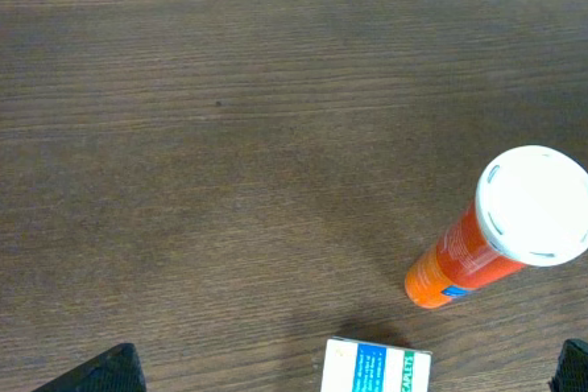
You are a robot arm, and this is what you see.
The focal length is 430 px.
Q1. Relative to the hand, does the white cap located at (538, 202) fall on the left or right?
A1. Hmm, right.

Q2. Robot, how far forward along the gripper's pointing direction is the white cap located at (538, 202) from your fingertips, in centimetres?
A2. Around 3.6 cm to go.

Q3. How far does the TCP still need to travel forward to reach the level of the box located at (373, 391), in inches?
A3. Estimated 2.8 in.

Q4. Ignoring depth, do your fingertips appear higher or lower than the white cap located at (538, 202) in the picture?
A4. The fingertips are lower in the picture.

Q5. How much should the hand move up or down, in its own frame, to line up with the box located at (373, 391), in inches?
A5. For the arm to point straight at the box located at (373, 391), its up/down shift in the gripper's frame is 3.5 in down.

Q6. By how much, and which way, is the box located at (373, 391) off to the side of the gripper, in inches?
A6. My estimate is 0.4 in to the right.

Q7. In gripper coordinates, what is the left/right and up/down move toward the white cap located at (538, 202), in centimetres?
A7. You'd move 5.1 cm to the right and 2.4 cm up.

